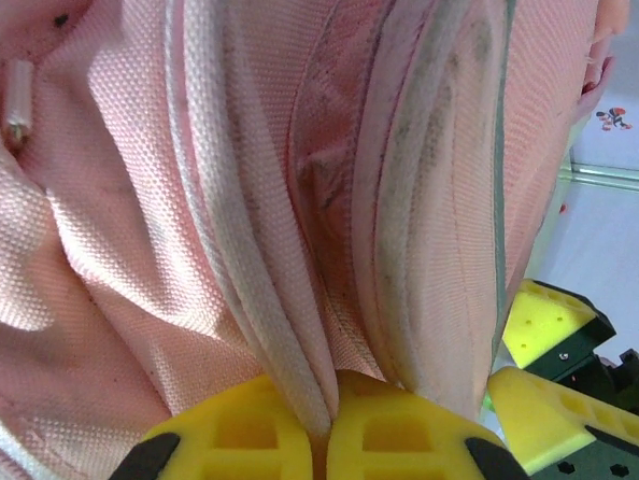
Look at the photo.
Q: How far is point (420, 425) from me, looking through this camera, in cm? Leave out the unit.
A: 6.9
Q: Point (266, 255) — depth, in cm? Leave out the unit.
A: 6.5
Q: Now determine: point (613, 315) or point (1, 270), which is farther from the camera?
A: point (613, 315)
